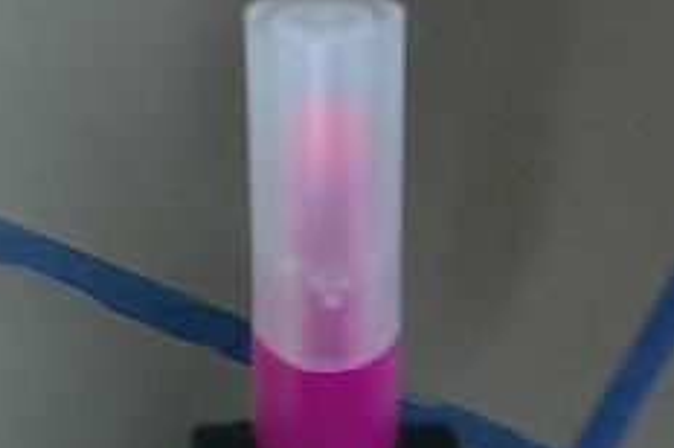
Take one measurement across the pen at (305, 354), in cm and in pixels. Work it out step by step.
Real size ≈ 1.6 cm
Opposite edges: (254, 354), (396, 354)
Size in pixels = 396 − 254 = 142 px
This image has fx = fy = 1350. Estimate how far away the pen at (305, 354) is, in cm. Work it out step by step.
Distance = focal length × real size / size in pixels = 1350 × 1.6 / 142 = 15.2 cm
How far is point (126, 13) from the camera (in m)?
0.284
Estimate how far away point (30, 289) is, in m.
0.296
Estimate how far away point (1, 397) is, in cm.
30.2
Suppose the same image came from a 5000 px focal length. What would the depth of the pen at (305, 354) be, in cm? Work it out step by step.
Distance = focal length × real size / size in pixels = 5000 × 1.6 / 142 = 56.3 cm
